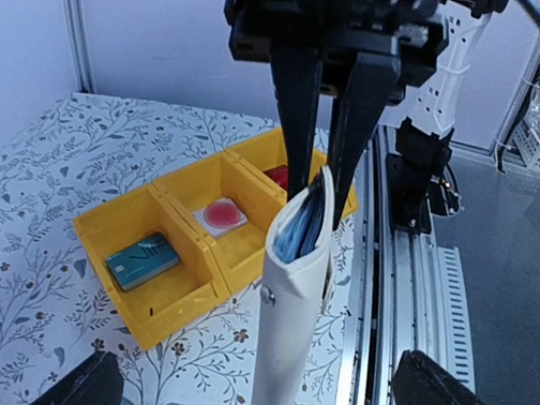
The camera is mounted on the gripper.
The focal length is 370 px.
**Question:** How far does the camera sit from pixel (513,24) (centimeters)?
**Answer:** Around 54.8 cm.

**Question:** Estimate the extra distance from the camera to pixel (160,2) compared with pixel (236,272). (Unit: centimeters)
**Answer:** 25.8 cm.

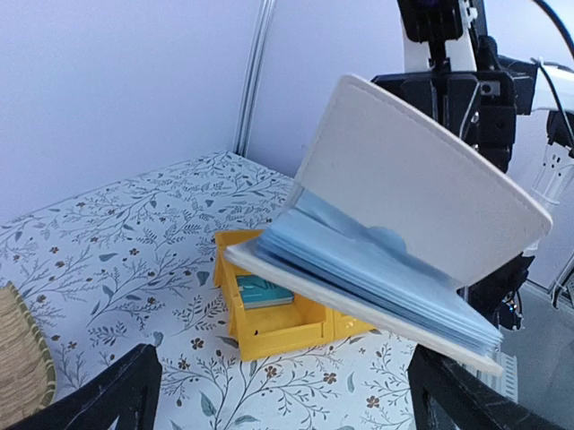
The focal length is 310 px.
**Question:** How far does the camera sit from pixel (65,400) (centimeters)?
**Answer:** Around 5.4 cm.

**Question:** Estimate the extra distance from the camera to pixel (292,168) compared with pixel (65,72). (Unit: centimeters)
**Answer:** 49.0 cm.

